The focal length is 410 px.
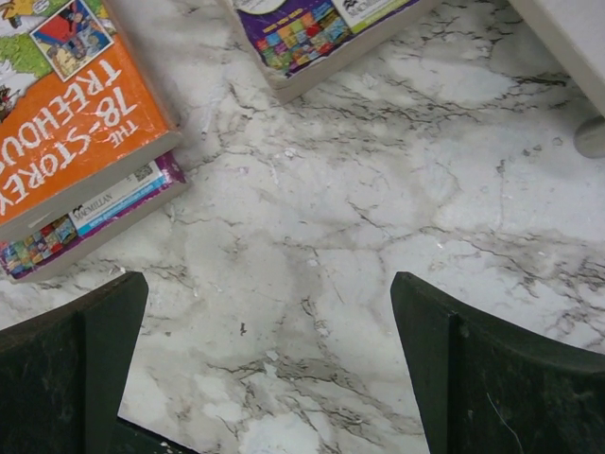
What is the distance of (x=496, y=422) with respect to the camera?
3.12 inches

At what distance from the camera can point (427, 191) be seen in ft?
0.86

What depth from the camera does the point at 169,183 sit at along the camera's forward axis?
25.6cm

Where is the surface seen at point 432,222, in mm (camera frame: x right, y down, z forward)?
(82, -3, 263)

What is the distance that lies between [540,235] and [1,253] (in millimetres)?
344

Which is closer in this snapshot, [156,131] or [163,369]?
[156,131]

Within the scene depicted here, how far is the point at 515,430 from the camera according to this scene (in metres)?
0.07

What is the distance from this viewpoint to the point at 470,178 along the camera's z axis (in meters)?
0.26

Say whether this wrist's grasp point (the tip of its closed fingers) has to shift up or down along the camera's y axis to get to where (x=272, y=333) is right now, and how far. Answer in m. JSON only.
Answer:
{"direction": "down", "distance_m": 0.052}

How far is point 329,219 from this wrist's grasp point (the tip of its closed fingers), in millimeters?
127

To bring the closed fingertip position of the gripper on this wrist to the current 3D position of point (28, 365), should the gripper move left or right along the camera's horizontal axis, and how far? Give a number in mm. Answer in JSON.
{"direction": "left", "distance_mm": 40}

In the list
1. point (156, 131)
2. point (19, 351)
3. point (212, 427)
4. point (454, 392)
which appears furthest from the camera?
point (212, 427)

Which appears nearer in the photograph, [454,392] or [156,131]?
[454,392]

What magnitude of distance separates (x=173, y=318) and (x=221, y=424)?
0.261ft

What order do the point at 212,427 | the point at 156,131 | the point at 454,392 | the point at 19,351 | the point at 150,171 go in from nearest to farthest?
the point at 19,351
the point at 454,392
the point at 156,131
the point at 150,171
the point at 212,427

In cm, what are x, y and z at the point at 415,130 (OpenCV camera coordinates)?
(7.2, -6.2, 26.5)

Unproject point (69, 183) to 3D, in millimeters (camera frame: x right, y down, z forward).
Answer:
(-135, -25, 230)

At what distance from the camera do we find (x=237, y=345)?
10.83 inches

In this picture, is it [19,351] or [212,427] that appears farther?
[212,427]

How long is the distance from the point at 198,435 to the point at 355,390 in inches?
4.45

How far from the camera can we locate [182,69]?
28.0cm

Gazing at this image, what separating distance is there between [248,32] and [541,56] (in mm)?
180

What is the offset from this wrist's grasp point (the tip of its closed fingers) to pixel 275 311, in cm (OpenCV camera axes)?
(-0.5, 3.7, 12.4)

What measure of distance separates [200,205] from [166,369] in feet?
0.38

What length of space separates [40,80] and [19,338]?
0.21m

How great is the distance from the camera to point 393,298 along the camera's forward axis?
0.15m

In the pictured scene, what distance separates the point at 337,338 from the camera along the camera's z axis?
269 millimetres
